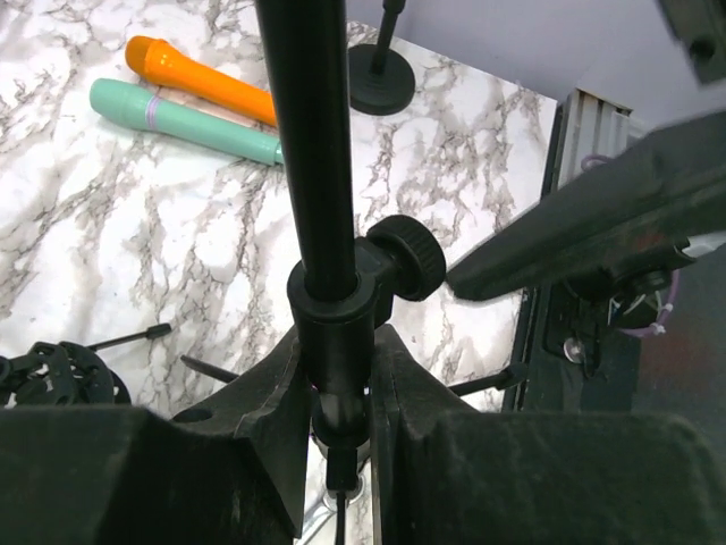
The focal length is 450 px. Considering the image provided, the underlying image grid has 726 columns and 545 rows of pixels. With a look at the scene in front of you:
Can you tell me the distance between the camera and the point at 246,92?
503 millimetres

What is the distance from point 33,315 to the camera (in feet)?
1.336

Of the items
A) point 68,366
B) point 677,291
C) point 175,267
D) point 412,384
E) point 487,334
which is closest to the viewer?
point 412,384

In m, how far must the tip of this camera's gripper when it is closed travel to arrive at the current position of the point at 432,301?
0.345

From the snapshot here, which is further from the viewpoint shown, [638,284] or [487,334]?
[487,334]

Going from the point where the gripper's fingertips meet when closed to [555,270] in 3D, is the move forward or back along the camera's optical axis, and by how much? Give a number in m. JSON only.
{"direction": "back", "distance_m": 0.057}

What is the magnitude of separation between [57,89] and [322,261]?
58.2cm

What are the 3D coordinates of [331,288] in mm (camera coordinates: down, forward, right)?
(2, 86, -7)

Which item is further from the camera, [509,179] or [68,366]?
[509,179]

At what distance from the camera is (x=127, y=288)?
431 millimetres

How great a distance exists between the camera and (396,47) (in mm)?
619

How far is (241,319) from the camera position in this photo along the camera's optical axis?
440mm

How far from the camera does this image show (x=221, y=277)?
17.82 inches

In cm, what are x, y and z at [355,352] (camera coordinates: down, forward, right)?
(1.7, 10.0, -0.2)

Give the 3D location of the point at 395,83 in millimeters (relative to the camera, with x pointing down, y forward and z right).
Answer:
(-252, 574, 38)

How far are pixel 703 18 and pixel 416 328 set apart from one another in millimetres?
382

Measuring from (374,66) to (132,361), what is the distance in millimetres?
442

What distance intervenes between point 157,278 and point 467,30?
521mm

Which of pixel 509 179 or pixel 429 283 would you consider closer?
pixel 429 283

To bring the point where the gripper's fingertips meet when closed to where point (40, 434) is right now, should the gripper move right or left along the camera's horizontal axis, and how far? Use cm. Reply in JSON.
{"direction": "left", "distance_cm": 1.8}

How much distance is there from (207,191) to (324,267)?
0.447 metres

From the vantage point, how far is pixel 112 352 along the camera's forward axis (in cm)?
40.8

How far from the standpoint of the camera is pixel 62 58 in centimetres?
51.5

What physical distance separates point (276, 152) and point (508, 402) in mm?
366

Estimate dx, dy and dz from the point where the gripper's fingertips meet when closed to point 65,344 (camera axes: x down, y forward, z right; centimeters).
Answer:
(2.1, 11.4, -17.3)

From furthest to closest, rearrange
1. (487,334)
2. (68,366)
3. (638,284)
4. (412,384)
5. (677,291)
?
(677,291)
(487,334)
(638,284)
(68,366)
(412,384)

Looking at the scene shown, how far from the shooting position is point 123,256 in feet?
1.451
